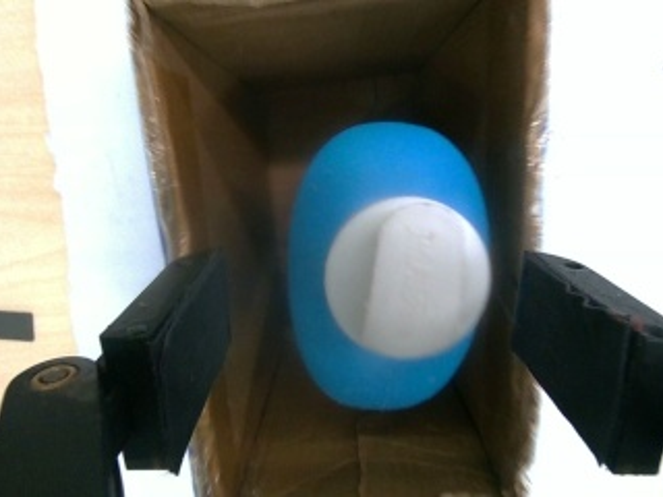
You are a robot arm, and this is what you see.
Q1. Which sits in front relative to the camera, pixel (x=88, y=249) or pixel (x=195, y=27)?
A1. Pixel (x=195, y=27).

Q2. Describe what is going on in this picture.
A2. A blue container with a round white cap stands inside an open brown box, seen from above. Two black gripper fingers are positioned on either side of the box. The surroundings are mostly bright white, with some light wood at the left.

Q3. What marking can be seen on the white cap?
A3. The white cap has a raised band across it with faint embossed lettering that is too blurry to read.

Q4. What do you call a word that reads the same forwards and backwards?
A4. A palindrome

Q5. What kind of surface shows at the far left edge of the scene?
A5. A light wood-look surface

Q6. Please tell me the depth of the open cardboard box at (x=199, y=156) as seen from the camera. A rough figure will do.
A6. 14 centimeters.

Q7. What depth does the camera see pixel (x=30, y=220) at? A rough figure will do.
A7. 31 centimeters.

